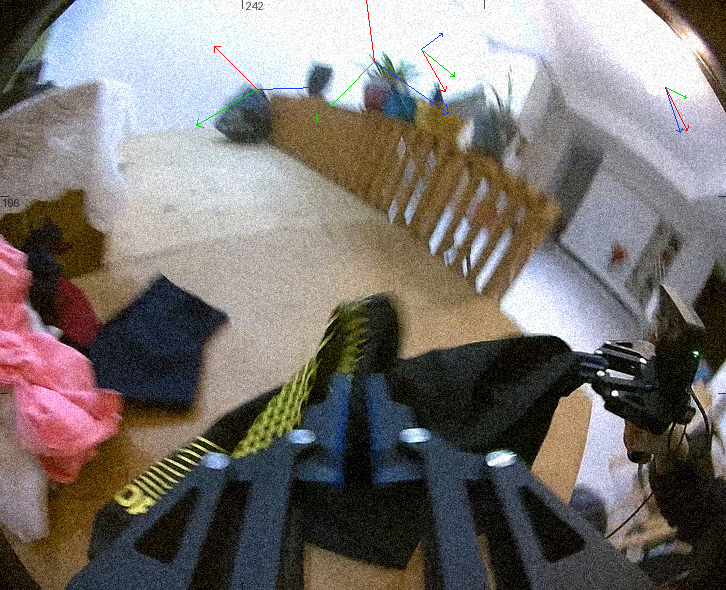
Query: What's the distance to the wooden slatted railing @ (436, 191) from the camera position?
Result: Around 62.8 cm
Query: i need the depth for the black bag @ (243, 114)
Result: Around 97.9 cm
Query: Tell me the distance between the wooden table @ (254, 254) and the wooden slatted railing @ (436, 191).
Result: Around 44.9 cm
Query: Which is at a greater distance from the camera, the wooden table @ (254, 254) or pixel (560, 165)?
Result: Pixel (560, 165)
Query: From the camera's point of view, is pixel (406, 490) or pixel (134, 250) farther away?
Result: Pixel (134, 250)
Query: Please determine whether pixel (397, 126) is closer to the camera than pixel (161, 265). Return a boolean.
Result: False
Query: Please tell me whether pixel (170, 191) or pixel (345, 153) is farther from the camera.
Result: Pixel (345, 153)
